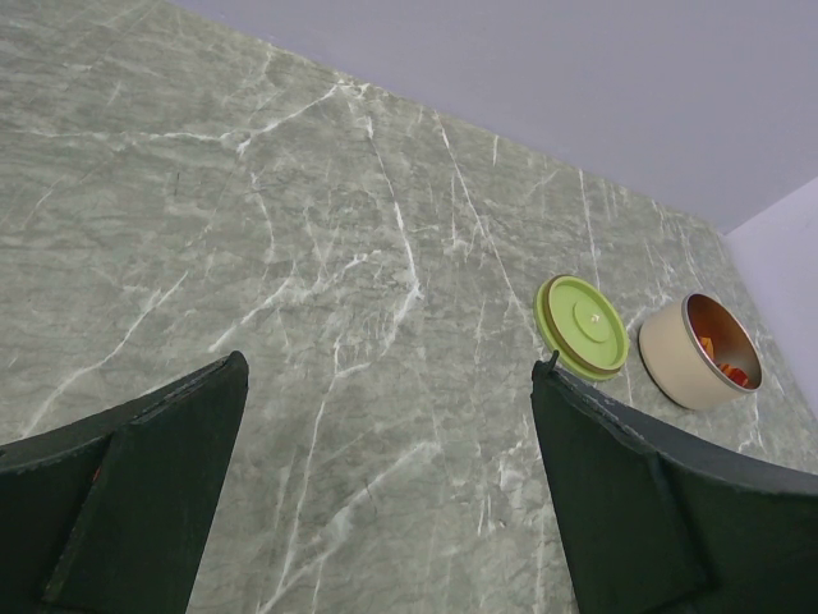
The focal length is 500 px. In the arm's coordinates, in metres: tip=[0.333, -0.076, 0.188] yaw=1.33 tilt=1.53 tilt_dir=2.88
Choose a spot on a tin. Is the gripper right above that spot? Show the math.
Tin: at (702, 352)
Spot straight below the gripper: (241, 507)
Offset right in the image ≈ 0.387 m
Offset up in the image ≈ 0.182 m
Image right, in the arm's axes = (cos(yaw), sin(yaw)) = (cos(1.33), sin(1.33)) = (0.238, 0.971)
Image up, in the arm's axes = (-sin(yaw), cos(yaw)) = (-0.971, 0.238)
Move = offset right · image right + offset up · image up = 0.387 · (0.238, 0.971) + 0.182 · (-0.971, 0.238) = (-0.085, 0.419) m
New position = tip + move = (0.333, -0.076) + (-0.085, 0.419) = (0.248, 0.343) m
Distance to move = √((-0.085)² + 0.419²) = 0.428 m
Lined up (within 0.02 m)? 0.428 ≥ 0.02, so no
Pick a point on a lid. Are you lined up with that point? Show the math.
Lid: at (584, 326)
Spot straight below the gripper: (241, 507)
Offset right in the image ≈ 0.288 m
Offset up in the image ≈ 0.209 m
Image right, in the arm's axes = (cos(yaw), sin(yaw)) = (cos(1.33), sin(1.33)) = (0.238, 0.971)
Image up, in the arm's axes = (-sin(yaw), cos(yaw)) = (-0.971, 0.238)
Move = offset right · image right + offset up · image up = 0.288 · (0.238, 0.971) + 0.209 · (-0.971, 0.238) = (-0.134, 0.329) m
New position = tip + move = (0.333, -0.076) + (-0.134, 0.329) = (0.199, 0.253) m
Distance to move = √((-0.134)² + 0.329²) = 0.355 m
Lined up (within 0.02 m)? 0.355 ≥ 0.02, so no
